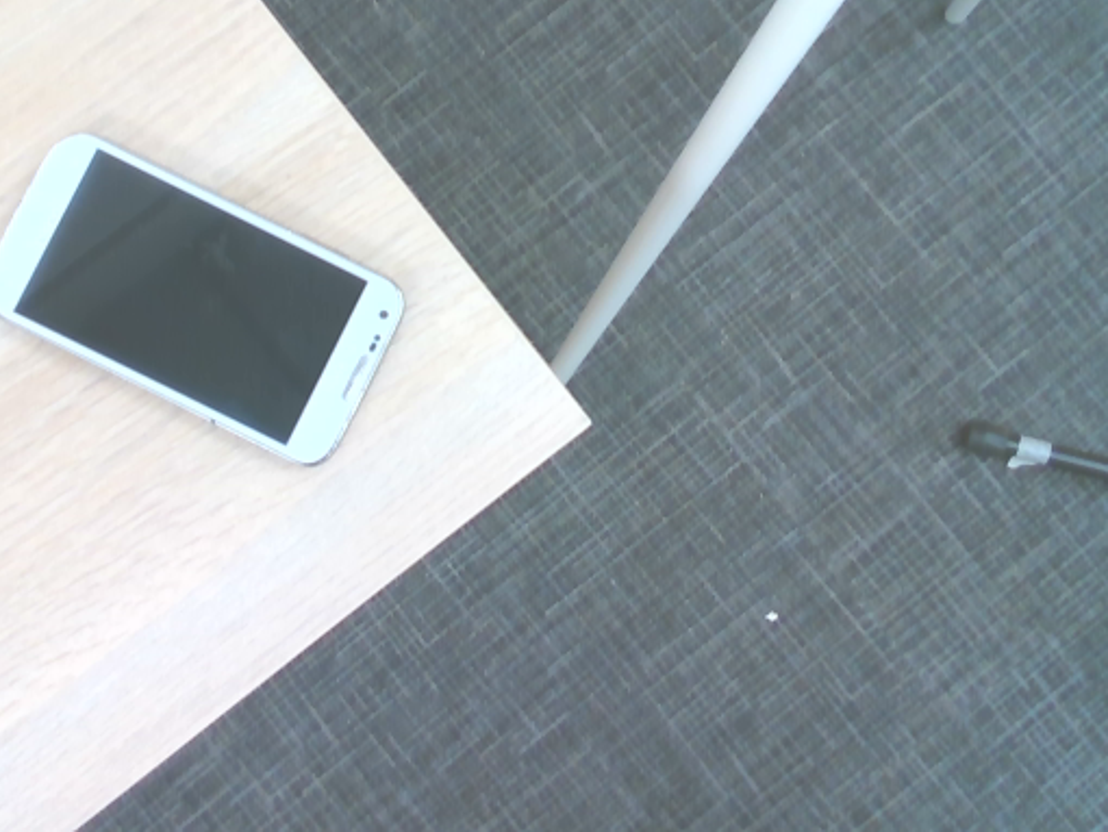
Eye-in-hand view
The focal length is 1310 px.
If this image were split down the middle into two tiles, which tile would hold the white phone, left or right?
Left.
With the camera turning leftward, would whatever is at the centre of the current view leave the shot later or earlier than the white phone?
Earlier.
